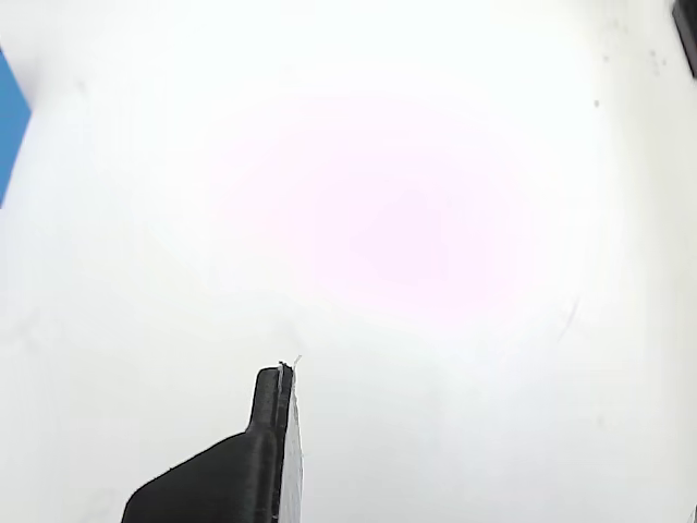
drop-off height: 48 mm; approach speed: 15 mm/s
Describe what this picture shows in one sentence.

A black gripper finger reaches over a mostly bare white surface, with part of a blue object at the left edge and a dark object in the top right corner.

Work out how far the point at (313, 278) is from the camera's viewpoint.

0.271 meters.

What depth would a depth sensor at the camera report for the point at pixel (10, 113)?

0.278 meters.

I'm trying to figure out if the point at (254, 184) or the point at (390, 462) is closer to the camera. Which?

The point at (390, 462).

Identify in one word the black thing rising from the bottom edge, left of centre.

Gripper

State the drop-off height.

48 mm

how far away is the point at (635, 477) from the camera in this shot

0.242 meters.

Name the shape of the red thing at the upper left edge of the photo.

It's blue, not red; only a pointed corner shows.

